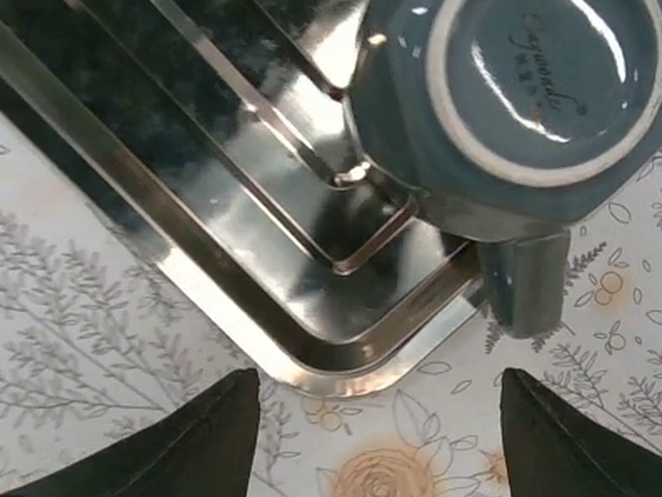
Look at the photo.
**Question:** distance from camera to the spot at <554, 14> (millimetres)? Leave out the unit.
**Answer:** 123

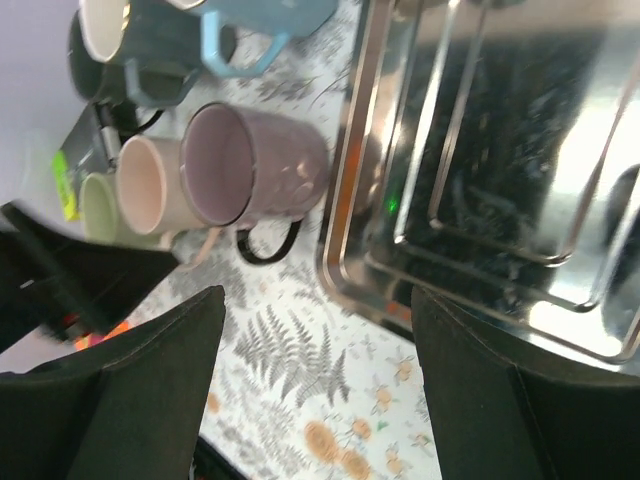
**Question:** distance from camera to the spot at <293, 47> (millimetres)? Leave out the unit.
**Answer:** 335

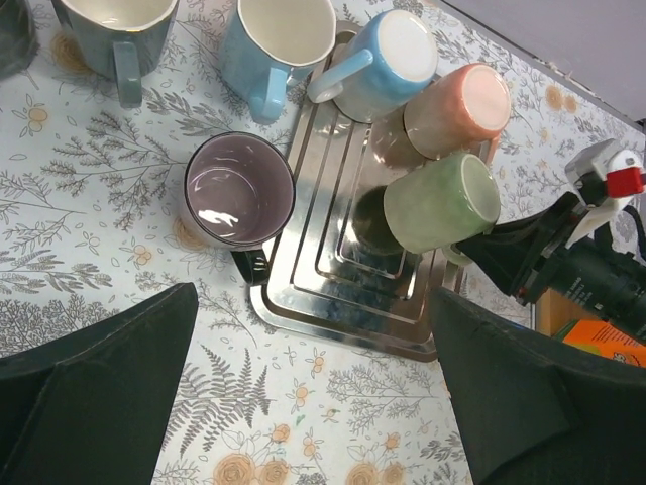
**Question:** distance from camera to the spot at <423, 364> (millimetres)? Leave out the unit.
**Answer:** 478

